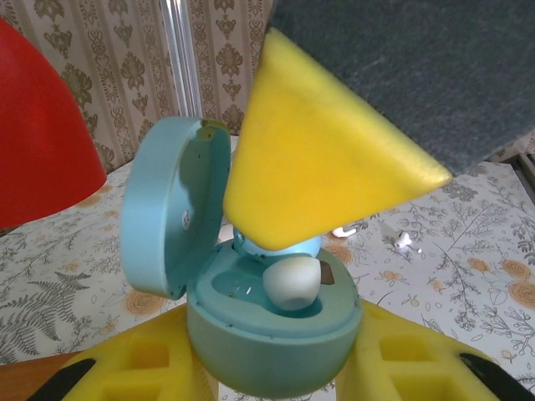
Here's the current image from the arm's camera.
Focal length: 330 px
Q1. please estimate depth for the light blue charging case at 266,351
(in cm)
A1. 5.6 cm

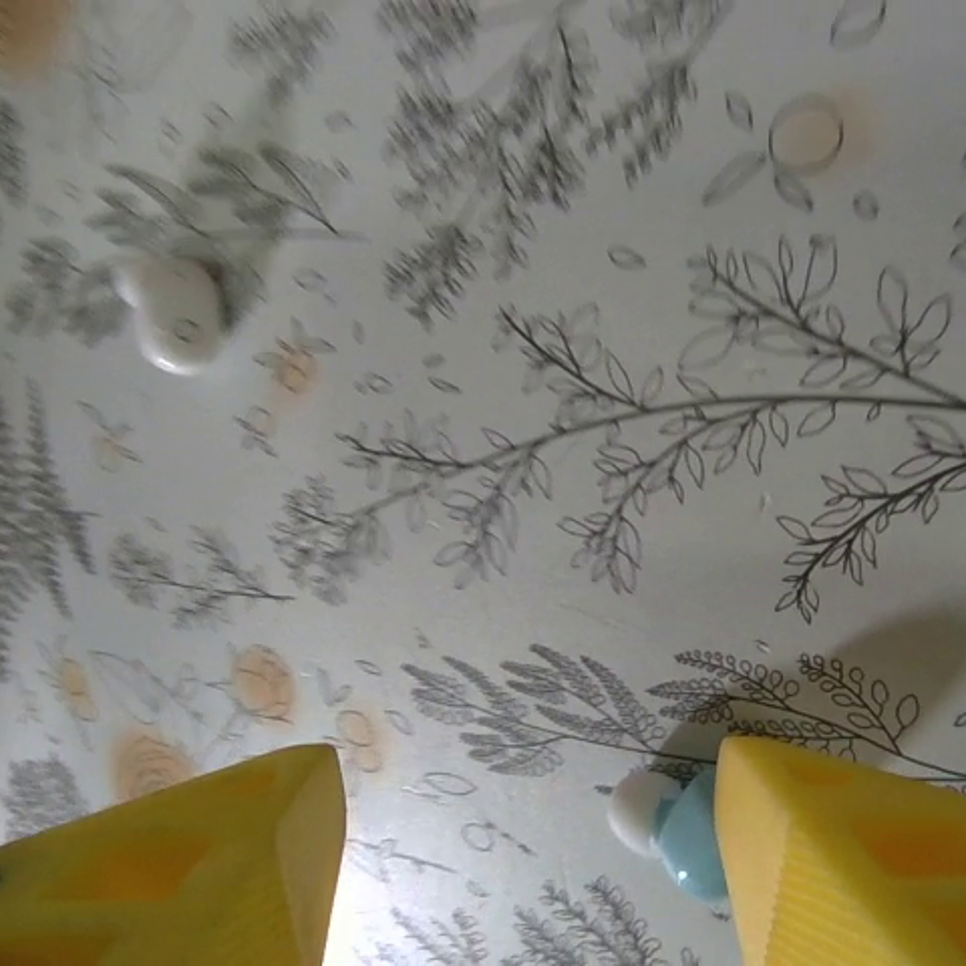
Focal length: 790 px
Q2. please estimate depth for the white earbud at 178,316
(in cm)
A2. 14.5 cm

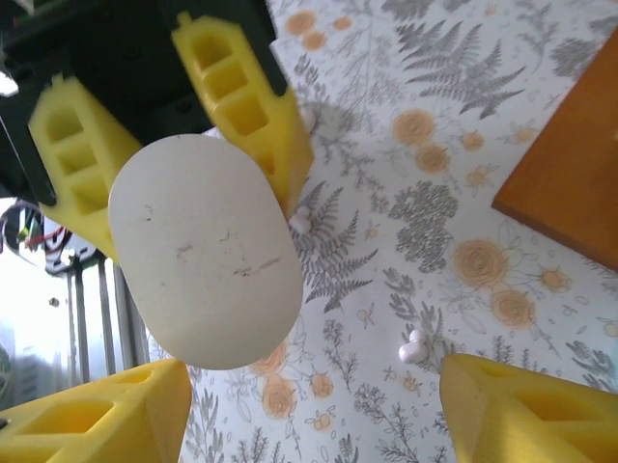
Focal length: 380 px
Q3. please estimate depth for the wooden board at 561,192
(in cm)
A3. 29.2 cm

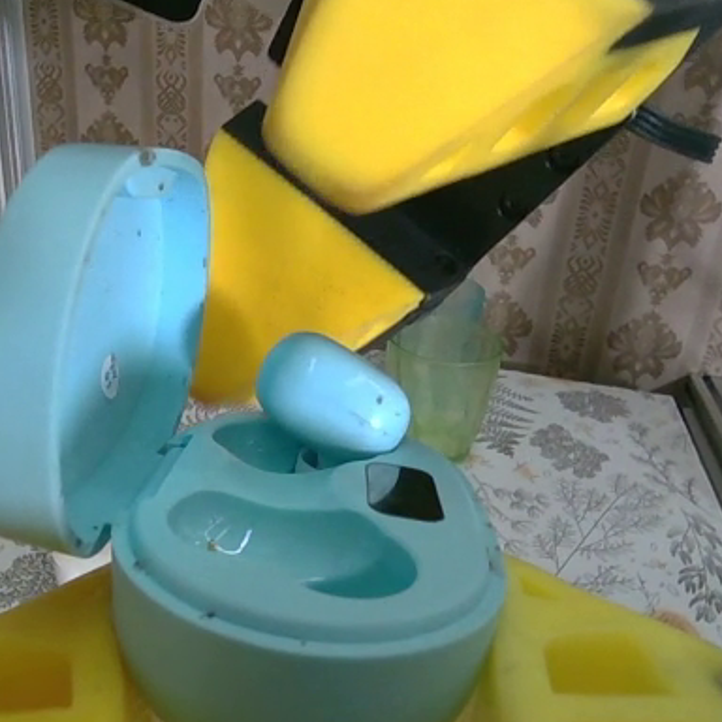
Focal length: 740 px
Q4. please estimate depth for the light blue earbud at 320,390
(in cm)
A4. 9.1 cm

